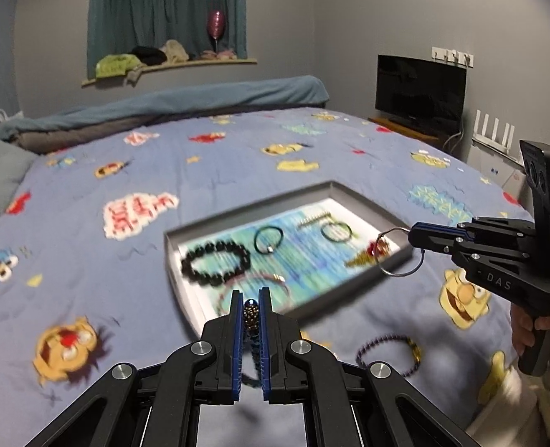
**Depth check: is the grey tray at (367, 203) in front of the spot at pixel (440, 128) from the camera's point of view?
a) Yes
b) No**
a

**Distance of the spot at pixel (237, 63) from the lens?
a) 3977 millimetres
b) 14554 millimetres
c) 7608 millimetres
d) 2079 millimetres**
d

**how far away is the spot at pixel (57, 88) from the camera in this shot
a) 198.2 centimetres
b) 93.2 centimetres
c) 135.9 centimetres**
c

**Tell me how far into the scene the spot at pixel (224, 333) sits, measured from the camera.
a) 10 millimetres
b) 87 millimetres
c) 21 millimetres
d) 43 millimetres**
b

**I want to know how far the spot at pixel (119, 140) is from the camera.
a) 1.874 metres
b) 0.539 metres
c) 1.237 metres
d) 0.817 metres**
d

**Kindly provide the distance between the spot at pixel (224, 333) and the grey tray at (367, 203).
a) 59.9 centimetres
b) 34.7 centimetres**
b

